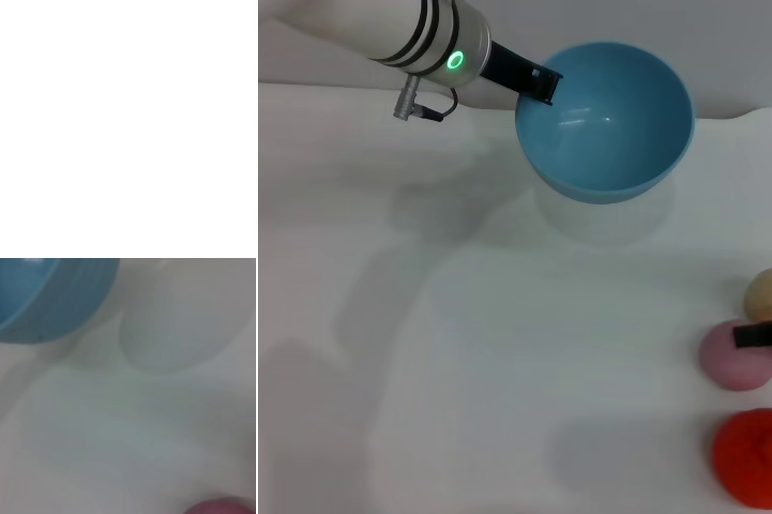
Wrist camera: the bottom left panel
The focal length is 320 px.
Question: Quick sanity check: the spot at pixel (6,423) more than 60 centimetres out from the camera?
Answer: no

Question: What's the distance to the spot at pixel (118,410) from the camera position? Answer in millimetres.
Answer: ~338 millimetres

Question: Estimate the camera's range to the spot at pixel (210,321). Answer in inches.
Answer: ~12.7 inches

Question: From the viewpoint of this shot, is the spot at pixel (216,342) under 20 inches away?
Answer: yes

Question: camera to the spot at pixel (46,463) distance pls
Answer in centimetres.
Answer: ~35.5 centimetres

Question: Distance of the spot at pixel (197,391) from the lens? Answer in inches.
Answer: ~11.9 inches

